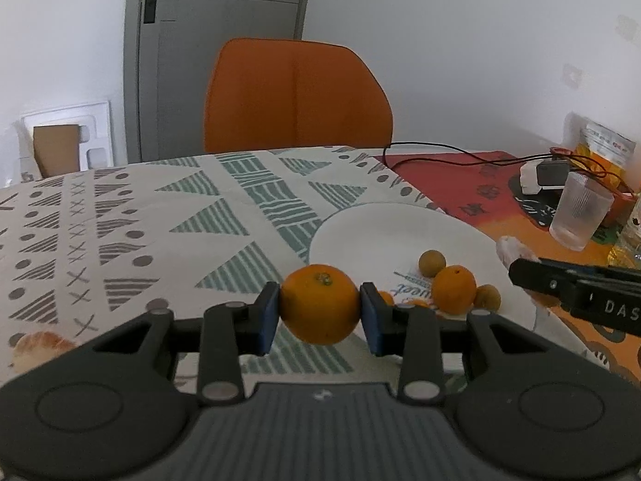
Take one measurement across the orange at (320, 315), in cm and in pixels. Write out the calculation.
Physical size ≈ 3.4 cm
Edge pixels: (320, 264), (320, 344)
Apparent size = 344 - 264 = 80 px
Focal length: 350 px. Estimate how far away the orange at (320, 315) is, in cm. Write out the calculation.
Depth = focal length * physical size / apparent size = 350 * 3.4 / 80 = 14.9 cm
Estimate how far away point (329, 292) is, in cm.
13.8
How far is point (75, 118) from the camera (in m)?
1.233
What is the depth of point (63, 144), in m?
1.220
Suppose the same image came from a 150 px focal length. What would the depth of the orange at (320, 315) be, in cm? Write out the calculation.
Depth = focal length * physical size / apparent size = 150 * 3.4 / 80 = 6.4 cm
